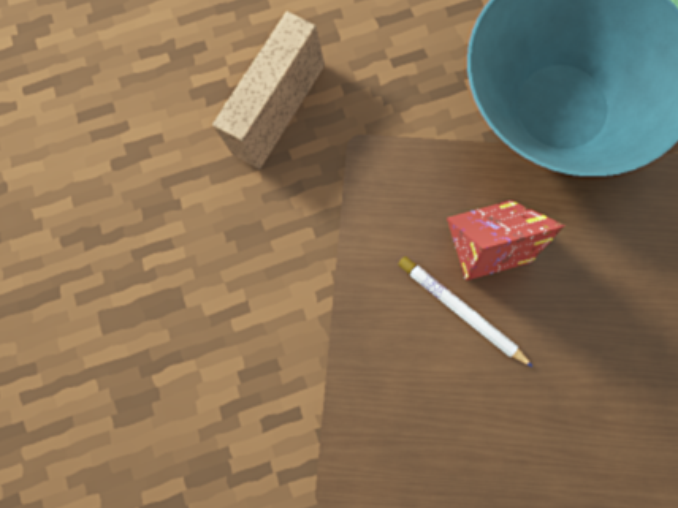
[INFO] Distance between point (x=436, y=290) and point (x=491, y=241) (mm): 102
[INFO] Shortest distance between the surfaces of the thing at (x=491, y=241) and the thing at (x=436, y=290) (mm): 15
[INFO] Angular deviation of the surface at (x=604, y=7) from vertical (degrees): 31
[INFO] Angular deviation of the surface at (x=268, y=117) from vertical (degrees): 0
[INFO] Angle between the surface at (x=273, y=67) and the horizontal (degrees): 0
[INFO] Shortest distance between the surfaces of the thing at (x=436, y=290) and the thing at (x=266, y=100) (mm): 133
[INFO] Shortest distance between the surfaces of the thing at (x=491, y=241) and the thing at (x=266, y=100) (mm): 147
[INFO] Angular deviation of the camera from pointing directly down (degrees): 13
